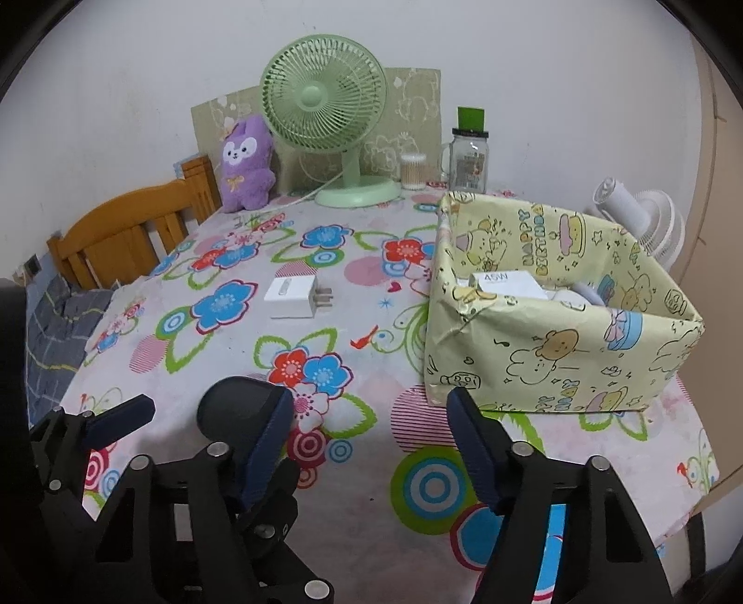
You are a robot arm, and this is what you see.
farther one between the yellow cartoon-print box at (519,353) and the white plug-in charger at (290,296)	the white plug-in charger
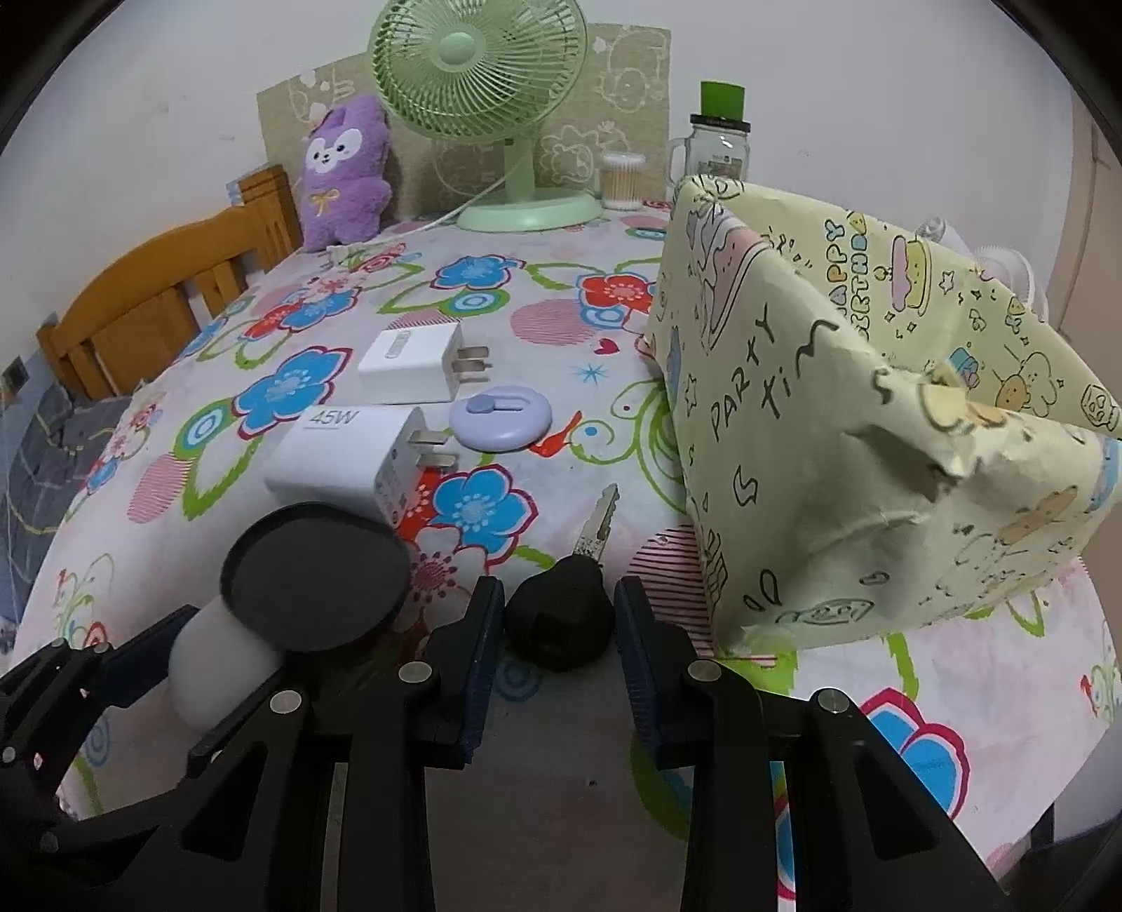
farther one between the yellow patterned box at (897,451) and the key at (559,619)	the key
